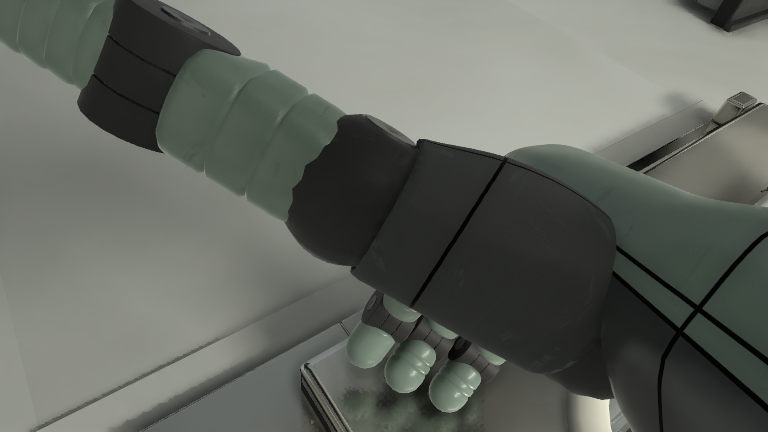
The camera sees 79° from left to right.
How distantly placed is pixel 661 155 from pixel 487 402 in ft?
1.127

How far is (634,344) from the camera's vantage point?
0.071 m

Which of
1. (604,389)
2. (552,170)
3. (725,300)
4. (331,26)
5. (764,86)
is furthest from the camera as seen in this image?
(764,86)

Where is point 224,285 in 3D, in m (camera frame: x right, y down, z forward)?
(-0.103, 0.045, 0.301)

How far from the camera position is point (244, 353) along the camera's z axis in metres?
0.268

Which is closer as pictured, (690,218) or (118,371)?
(690,218)

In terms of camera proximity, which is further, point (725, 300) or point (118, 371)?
point (118, 371)

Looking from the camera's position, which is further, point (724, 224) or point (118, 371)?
point (118, 371)

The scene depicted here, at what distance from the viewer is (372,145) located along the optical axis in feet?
0.256

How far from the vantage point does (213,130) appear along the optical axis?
78 millimetres

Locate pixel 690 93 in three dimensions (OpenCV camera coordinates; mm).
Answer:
(377, -151, 574)

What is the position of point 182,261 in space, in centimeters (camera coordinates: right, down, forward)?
(-13.3, 3.0, 31.0)

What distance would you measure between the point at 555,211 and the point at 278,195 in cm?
4.8

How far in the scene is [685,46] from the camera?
2.214 feet

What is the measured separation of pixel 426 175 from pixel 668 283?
4.1 cm

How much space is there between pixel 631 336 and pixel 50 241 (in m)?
0.348

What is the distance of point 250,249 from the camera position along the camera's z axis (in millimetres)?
324

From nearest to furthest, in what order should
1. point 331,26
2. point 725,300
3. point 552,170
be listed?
1. point 725,300
2. point 552,170
3. point 331,26

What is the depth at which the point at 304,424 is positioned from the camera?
238 mm

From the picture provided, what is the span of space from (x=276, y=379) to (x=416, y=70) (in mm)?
383

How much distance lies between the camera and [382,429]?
214 millimetres

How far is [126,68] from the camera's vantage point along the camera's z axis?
0.249 ft

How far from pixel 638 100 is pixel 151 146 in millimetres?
585
